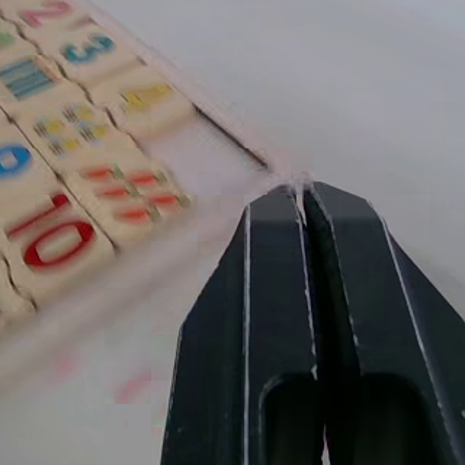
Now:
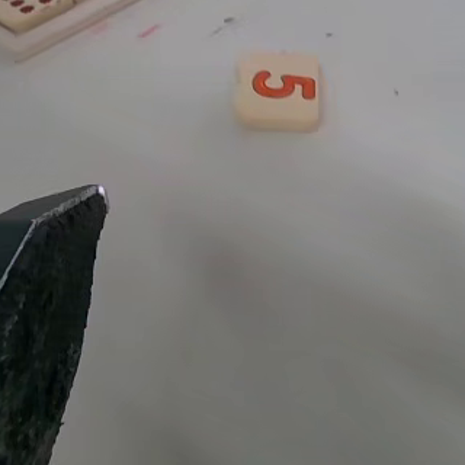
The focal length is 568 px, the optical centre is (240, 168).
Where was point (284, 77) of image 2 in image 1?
out of view
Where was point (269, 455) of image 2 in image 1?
out of view
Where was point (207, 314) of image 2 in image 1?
out of view
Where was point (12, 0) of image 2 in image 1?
out of view
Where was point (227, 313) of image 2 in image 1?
out of view
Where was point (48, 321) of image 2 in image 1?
on the gripper
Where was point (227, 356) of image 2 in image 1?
out of view
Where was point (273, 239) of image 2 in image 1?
out of view
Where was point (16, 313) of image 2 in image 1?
on the gripper
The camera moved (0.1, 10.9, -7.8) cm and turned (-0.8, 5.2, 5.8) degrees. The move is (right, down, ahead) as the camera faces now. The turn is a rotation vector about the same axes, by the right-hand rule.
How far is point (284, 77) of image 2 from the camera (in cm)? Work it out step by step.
Match in image 1: out of view, so can't triangulate
Depth: about 19.1 cm
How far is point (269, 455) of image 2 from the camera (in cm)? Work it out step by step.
Match in image 1: out of view, so can't triangulate
Depth: about 10.8 cm
